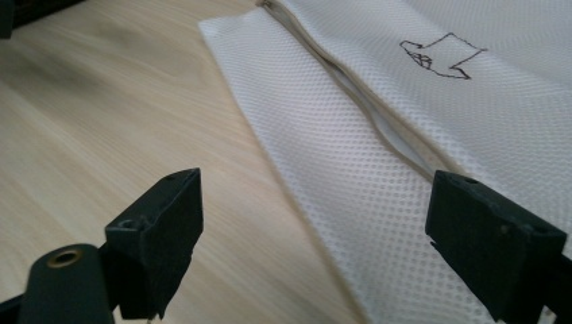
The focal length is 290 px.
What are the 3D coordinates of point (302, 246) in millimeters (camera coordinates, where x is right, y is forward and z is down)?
(8, 142, 41)

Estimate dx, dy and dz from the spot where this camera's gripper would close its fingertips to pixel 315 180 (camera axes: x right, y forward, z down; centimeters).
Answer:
(0.8, 5.1, 0.4)

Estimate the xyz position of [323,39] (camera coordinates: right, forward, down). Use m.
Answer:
(0.027, 0.210, -0.088)

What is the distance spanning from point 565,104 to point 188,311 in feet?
0.795

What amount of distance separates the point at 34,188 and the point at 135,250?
16.0 centimetres

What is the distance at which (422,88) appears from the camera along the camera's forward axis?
7.34 inches

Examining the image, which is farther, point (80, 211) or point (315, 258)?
point (80, 211)

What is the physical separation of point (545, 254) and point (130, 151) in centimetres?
19.9

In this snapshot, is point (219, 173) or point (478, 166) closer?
point (478, 166)

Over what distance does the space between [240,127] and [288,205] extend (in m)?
0.067

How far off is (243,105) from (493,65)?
18.2cm

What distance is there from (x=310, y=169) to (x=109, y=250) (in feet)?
0.389

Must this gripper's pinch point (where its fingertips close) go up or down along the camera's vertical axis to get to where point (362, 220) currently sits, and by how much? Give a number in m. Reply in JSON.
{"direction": "down", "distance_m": 0.023}

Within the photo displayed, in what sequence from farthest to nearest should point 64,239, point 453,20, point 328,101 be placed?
1. point 453,20
2. point 328,101
3. point 64,239

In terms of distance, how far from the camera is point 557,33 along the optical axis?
23.7 centimetres

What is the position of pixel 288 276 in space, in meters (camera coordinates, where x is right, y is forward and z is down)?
(0.001, 0.134, 0.052)

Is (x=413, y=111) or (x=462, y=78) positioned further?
(x=462, y=78)

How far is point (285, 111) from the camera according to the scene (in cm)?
19.4

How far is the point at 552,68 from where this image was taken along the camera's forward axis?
0.209m

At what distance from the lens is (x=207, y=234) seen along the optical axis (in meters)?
0.149

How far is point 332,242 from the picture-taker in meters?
0.142

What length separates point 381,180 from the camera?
0.157 metres

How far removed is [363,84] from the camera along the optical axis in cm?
17.8

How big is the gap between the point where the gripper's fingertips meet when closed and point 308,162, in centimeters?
5.8

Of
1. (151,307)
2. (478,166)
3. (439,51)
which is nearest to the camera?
(151,307)

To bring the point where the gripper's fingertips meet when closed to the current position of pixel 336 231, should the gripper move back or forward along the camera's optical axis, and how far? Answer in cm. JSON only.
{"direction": "forward", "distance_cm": 3.3}

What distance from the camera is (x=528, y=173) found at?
0.150 metres
